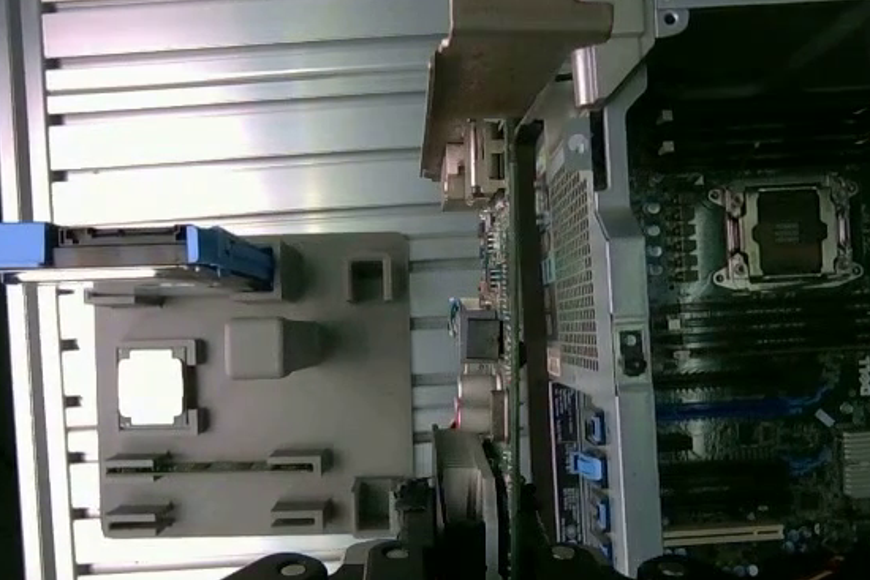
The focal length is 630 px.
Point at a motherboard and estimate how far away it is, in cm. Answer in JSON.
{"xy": [788, 210], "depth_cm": 41.4}
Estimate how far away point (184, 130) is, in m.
0.438
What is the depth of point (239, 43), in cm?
43.6
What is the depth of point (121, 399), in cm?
41.5
